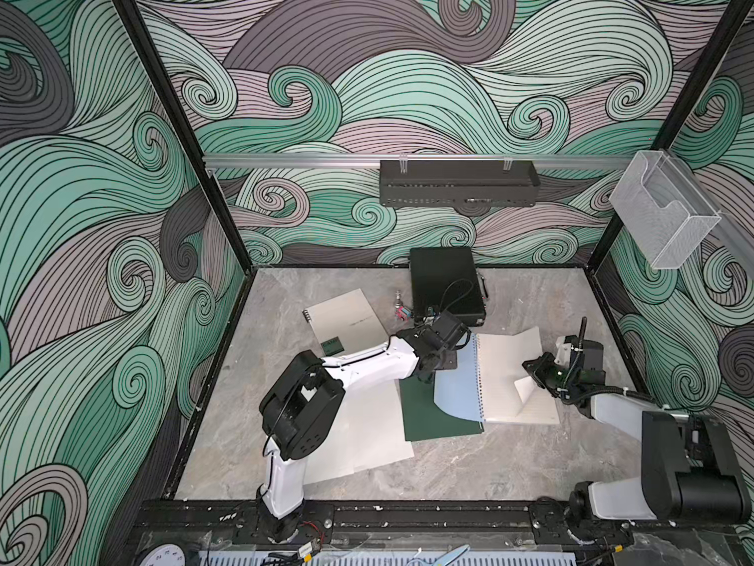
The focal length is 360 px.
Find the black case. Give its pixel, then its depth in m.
(436, 271), 1.166 m
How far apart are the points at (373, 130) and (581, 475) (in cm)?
96.0
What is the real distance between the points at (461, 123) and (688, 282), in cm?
67.2
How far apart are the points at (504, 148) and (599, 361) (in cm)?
59.1
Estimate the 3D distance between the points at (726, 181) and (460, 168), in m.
0.58
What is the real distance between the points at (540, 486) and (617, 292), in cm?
67.0
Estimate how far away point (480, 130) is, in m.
0.93
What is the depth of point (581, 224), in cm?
117.6
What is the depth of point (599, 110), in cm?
88.9
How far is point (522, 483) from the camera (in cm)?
80.6
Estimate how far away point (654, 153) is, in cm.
91.8
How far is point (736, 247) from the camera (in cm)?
70.9
